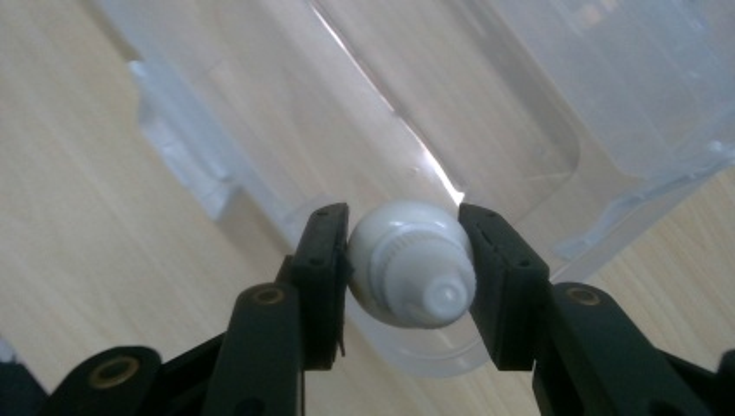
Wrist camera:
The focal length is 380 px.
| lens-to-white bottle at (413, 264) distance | 3 inches |
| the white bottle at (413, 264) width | 1 inch |
